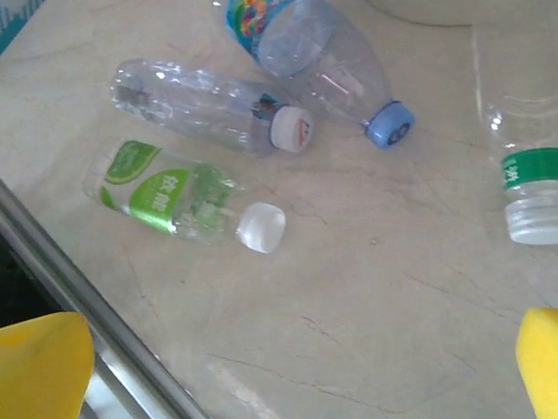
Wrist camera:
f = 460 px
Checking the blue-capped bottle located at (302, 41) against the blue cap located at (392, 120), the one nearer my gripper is the blue cap.
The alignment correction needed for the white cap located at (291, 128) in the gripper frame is 0.5 centimetres left and 5.0 centimetres down.
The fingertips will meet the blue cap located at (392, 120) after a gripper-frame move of 6.0 centimetres right, 3.5 centimetres down and 21.0 centimetres forward.
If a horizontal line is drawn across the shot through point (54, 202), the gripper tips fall below it.
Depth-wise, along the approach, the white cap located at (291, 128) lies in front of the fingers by 23.2 centimetres.
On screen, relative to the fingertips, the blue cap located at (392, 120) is higher.
